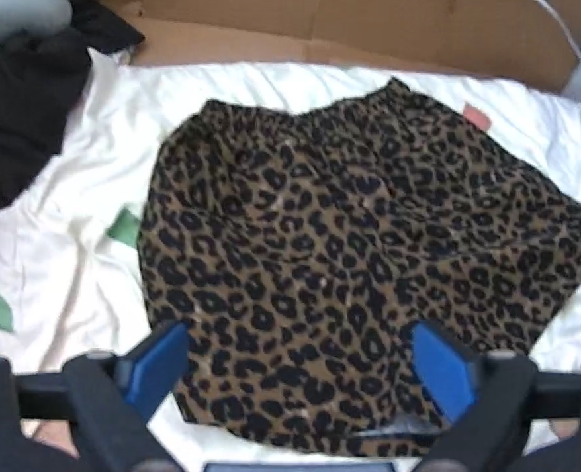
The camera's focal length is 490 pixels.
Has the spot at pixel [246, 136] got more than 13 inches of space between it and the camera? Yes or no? Yes
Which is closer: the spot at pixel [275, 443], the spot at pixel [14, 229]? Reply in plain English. Pretty sure it's the spot at pixel [275, 443].
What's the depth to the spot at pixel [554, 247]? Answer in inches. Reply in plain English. Roughly 19.1 inches from the viewpoint.
